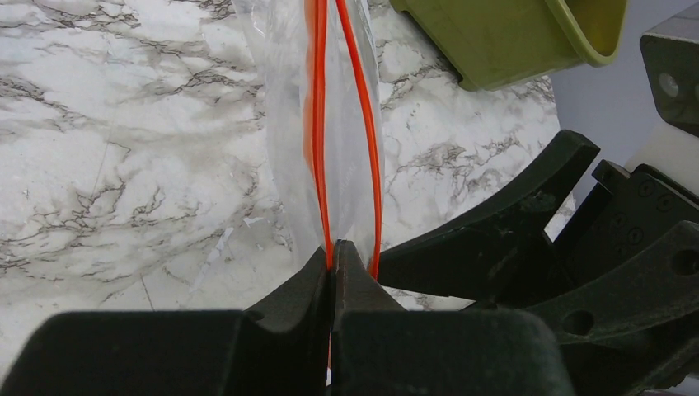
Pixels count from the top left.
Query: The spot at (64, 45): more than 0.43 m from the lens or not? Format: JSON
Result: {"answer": false}
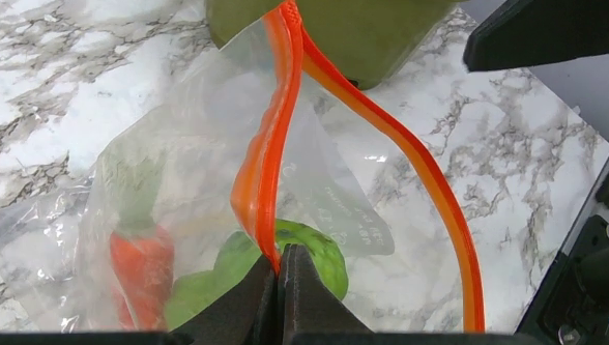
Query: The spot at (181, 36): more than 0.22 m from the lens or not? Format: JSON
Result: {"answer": true}
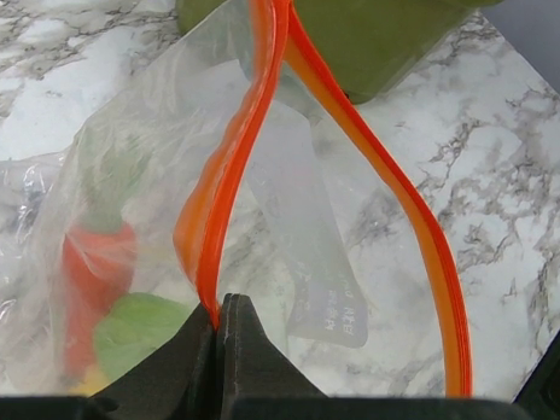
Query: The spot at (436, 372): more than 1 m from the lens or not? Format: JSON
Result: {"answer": false}
